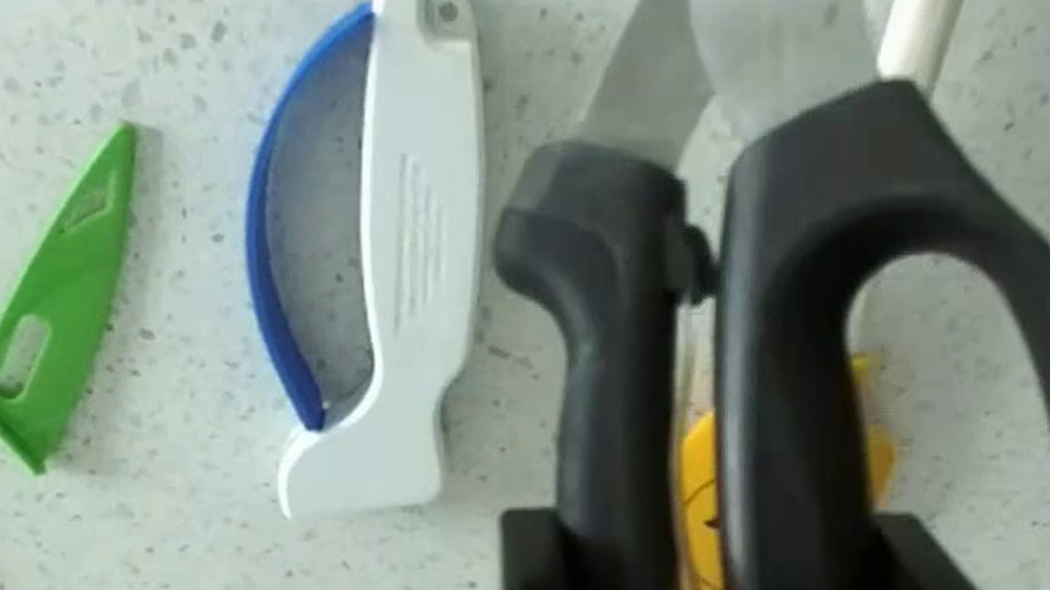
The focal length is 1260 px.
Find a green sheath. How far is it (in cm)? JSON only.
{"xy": [55, 312], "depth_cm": 33.6}
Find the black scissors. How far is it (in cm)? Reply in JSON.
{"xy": [801, 348], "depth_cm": 15.0}
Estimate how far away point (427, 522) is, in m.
0.370
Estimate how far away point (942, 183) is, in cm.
14.6
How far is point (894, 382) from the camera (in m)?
0.349
